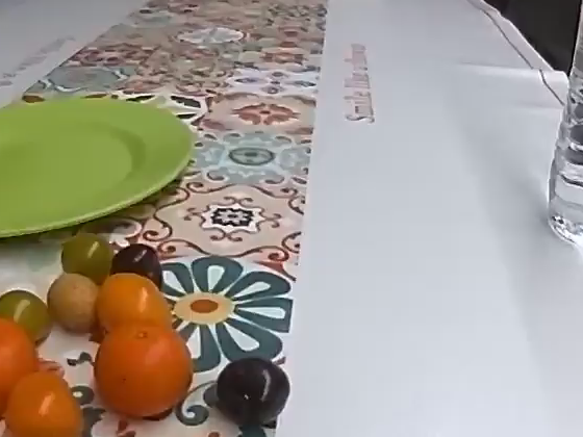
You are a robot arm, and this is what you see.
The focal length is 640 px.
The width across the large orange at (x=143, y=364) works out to 0.04m.
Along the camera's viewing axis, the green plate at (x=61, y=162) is 0.44m out.
